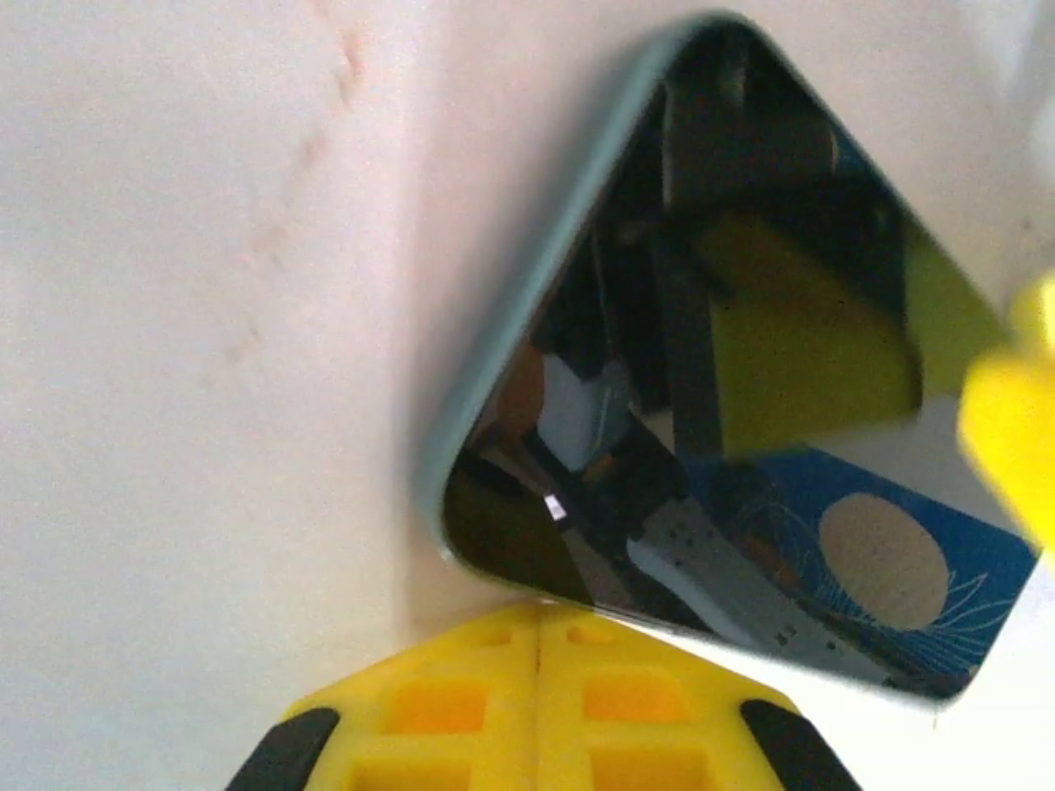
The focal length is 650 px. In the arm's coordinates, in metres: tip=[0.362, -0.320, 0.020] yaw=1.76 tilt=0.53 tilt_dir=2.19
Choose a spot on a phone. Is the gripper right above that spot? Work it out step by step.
Phone: at (708, 381)
Where the gripper would land: (537, 634)
Error right in the image ≈ 0.021 m
Error up in the image ≈ 0.037 m
Image right, in the arm's axes = (cos(yaw), sin(yaw)) = (cos(1.76), sin(1.76)) = (-0.188, 0.982)
Image up, in the arm's axes = (-sin(yaw), cos(yaw)) = (-0.982, -0.188)
Move = error right · image right + error up · image up = 0.021 · (-0.188, 0.982) + 0.037 · (-0.982, -0.188) = (-0.040, 0.014) m
Goal = tip + move = (0.362, -0.320) + (-0.040, 0.014) = (0.322, -0.306) m
Distance to move = √((-0.040)² + 0.014²) = 0.042 m
Lined up (within 0.02 m)? 0.042 ≥ 0.02, so no
